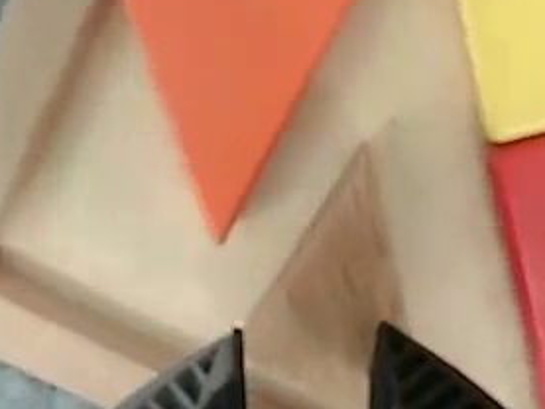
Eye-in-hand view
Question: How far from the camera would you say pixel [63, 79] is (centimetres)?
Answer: 11

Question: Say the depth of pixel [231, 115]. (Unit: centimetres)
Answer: 11

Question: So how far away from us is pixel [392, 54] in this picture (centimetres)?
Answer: 11

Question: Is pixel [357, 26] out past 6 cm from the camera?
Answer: Yes

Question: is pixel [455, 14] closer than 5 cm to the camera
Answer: No

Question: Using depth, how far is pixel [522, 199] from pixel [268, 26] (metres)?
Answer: 0.04

